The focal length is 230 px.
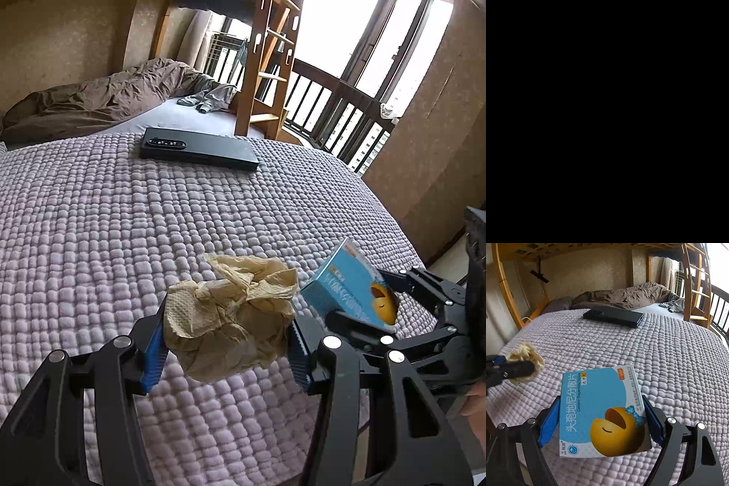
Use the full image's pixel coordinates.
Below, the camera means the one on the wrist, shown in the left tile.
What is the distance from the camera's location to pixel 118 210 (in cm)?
19.0

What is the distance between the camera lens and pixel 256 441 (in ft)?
0.367

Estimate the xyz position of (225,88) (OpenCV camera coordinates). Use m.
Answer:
(-0.102, -1.138, 1.425)

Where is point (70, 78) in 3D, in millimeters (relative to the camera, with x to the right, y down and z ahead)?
(-1404, -1419, 1145)

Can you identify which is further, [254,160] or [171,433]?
[254,160]

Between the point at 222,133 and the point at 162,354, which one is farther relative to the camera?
the point at 222,133

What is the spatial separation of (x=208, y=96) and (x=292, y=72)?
929 mm

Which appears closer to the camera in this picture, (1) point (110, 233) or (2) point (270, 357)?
(2) point (270, 357)

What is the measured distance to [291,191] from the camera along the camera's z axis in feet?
1.007

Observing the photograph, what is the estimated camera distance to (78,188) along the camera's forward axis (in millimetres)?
189

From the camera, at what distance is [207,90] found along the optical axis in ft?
4.862

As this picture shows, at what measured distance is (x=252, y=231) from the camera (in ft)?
0.757

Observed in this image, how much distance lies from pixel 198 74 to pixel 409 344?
79.26 inches

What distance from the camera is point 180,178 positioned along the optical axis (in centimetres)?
24.7

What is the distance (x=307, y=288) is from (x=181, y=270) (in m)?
0.097

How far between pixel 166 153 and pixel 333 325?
0.819ft

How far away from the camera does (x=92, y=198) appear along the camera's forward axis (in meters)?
0.188

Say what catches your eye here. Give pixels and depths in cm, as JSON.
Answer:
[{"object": "wooden ladder", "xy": [247, 93], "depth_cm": 100.6}, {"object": "brown blanket", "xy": [97, 103], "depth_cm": 100.2}, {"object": "crumpled paper towel", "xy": [233, 317], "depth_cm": 8.0}]
